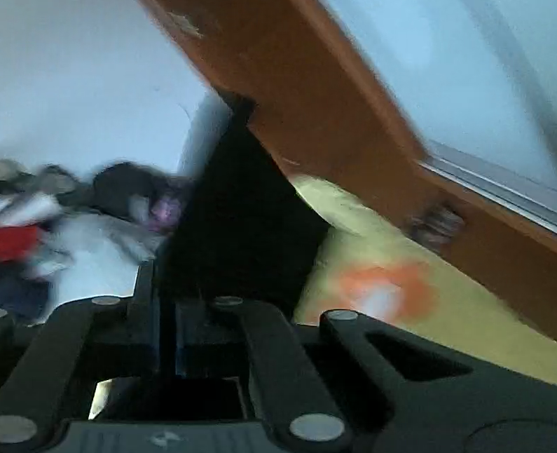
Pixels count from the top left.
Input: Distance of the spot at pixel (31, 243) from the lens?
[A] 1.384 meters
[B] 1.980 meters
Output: B
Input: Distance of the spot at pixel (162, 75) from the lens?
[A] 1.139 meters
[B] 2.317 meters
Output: B
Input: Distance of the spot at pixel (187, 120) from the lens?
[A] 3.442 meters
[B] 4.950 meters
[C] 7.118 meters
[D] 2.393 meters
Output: D
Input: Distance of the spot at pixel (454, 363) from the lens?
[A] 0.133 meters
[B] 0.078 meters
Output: B
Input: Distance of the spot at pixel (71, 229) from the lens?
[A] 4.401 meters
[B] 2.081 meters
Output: B
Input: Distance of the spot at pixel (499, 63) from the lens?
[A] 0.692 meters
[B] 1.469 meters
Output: A
